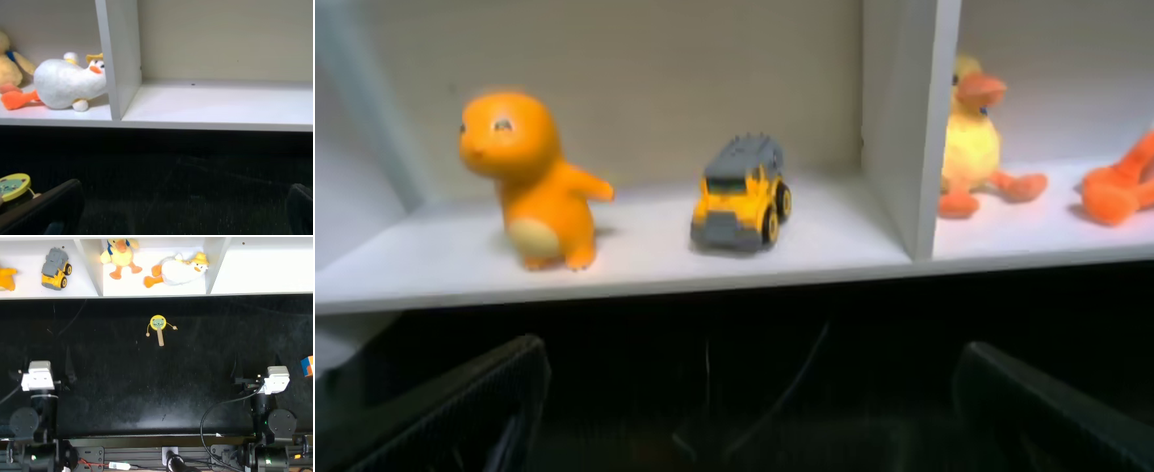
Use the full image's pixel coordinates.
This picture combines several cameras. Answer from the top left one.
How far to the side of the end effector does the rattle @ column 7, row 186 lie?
left: 257 millimeters

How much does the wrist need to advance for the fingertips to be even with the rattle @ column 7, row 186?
142 millimeters

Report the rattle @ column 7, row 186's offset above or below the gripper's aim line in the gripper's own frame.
down: 154 millimeters

